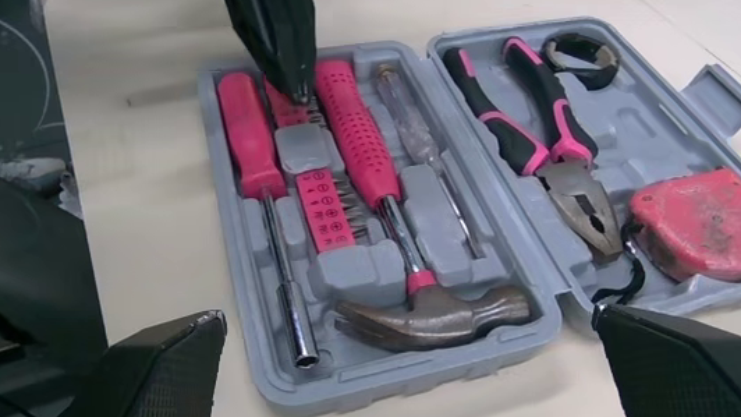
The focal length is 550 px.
Which vertical line of a 3x3 composition grid lies farther from the grey plastic tool case located at 656,133: left or right?
left
Suppose the planner flips the frame vertically. Which side, right or left, holds the grey plastic tool case located at 656,133?
right
